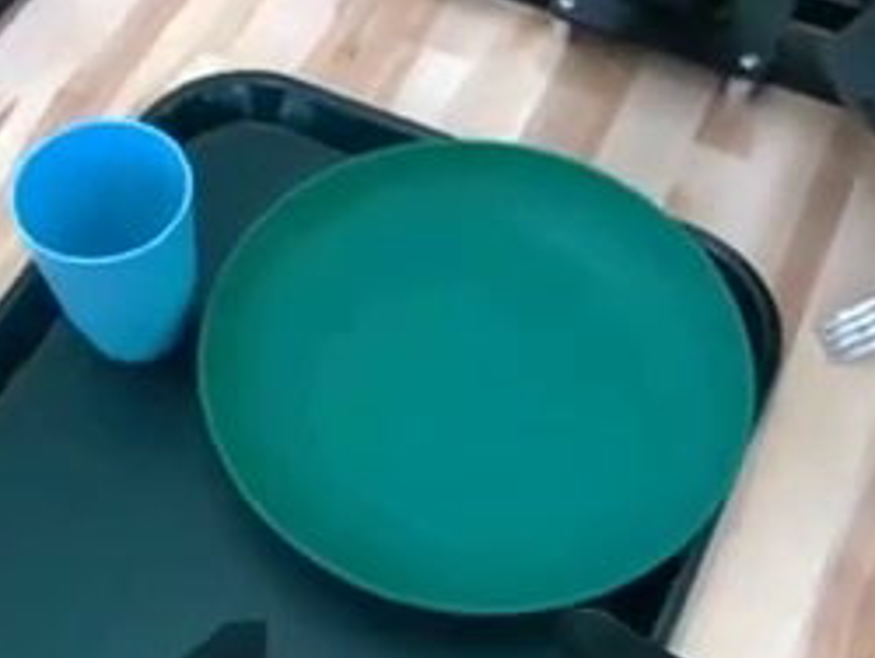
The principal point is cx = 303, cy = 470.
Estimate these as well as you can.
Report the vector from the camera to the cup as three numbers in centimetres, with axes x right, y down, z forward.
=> (-9.2, -13.3, 52.1)
